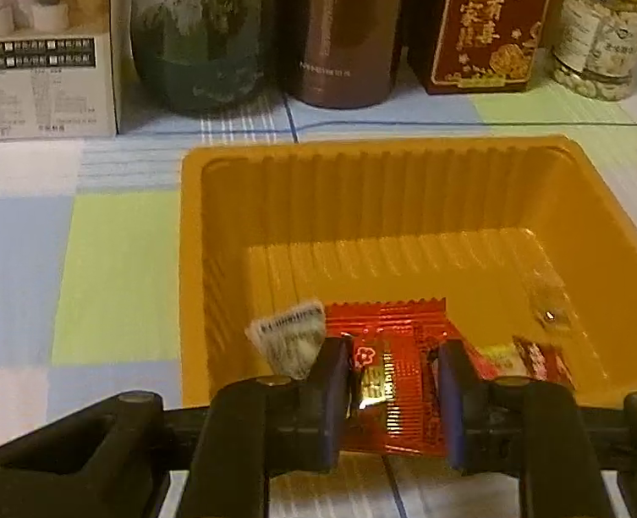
**By how much does the camera's distance to the surface at column 620, row 105 exceed its distance to the surface at column 293, row 22?**
92 mm.

**Identify the one closer to the camera: the surface at column 11, row 245 or the surface at column 214, row 457.**
The surface at column 214, row 457.

**So how far away from us is the surface at column 431, row 23 in this picture?**
529 mm.

**Estimate how far the surface at column 431, row 23 lies from the surface at column 214, row 457 in the physical scene.**
519 mm.

